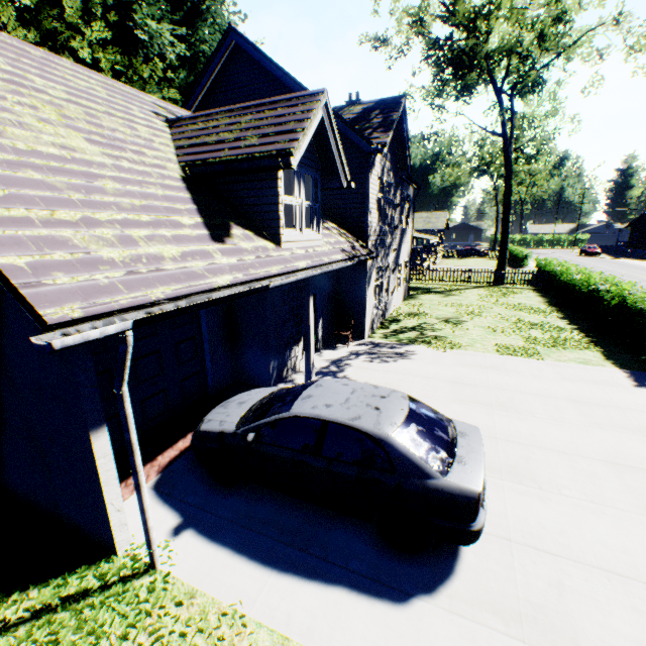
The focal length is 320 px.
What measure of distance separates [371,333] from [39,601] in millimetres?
11733

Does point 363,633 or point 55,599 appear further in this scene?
point 55,599

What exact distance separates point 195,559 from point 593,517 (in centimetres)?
577

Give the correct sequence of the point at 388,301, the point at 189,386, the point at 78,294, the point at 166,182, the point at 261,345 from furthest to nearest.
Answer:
1. the point at 388,301
2. the point at 261,345
3. the point at 189,386
4. the point at 166,182
5. the point at 78,294

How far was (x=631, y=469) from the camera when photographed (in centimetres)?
579

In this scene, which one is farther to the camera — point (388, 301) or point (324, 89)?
point (388, 301)

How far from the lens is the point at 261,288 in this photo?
516 cm

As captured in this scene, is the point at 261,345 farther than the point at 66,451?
Yes

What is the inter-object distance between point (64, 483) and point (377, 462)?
14.1ft

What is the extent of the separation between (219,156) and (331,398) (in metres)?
5.15

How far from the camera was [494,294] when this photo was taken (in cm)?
2211

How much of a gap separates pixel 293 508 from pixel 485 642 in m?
2.77

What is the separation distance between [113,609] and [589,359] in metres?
13.5

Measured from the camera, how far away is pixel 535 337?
12.8 m

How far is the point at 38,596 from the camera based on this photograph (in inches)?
151

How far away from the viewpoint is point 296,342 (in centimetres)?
1016

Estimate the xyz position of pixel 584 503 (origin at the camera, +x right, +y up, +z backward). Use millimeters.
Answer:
(4128, -2839, -5090)

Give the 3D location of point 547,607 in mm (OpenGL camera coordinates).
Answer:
(2567, -3247, -3691)

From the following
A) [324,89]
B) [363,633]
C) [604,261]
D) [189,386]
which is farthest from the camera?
[604,261]

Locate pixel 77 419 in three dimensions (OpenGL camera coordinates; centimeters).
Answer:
(-294, -115, -387)

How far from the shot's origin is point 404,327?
14.6 metres

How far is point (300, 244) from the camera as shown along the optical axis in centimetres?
757

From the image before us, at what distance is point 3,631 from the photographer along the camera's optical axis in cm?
347
